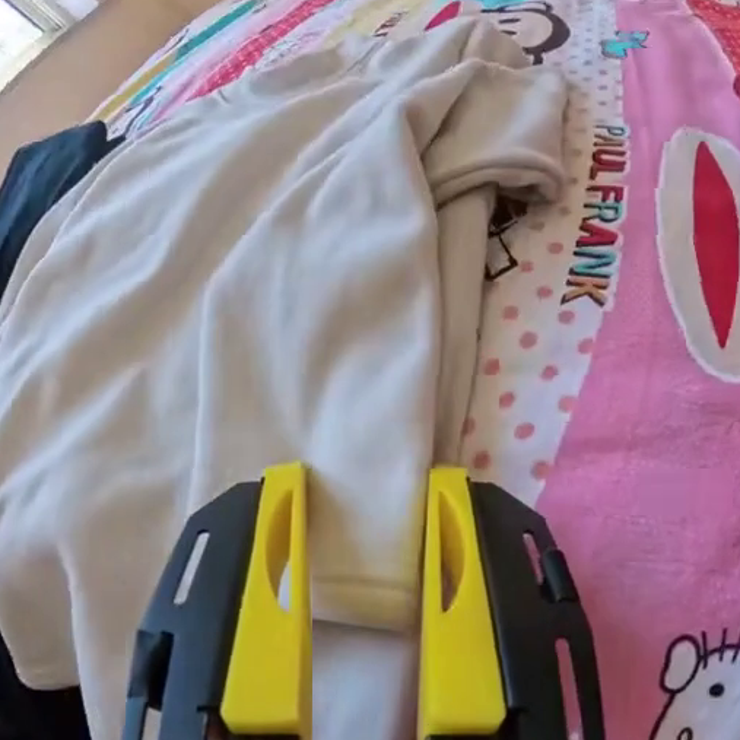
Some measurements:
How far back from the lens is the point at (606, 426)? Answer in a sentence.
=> The point at (606, 426) sits about 15.3 cm away.
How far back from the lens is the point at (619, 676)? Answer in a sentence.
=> The point at (619, 676) sits about 10.1 cm away.
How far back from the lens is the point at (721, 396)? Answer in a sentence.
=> The point at (721, 396) sits about 14.2 cm away.
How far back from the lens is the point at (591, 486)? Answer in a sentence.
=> The point at (591, 486) sits about 14.2 cm away.
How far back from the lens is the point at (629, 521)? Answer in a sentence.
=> The point at (629, 521) sits about 13.1 cm away.
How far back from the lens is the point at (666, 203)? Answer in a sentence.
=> The point at (666, 203) sits about 19.9 cm away.
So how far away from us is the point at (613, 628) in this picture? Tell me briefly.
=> Roughly 11.2 cm from the viewpoint.
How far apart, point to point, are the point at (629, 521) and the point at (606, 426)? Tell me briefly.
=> About 4.0 cm, straight-line.
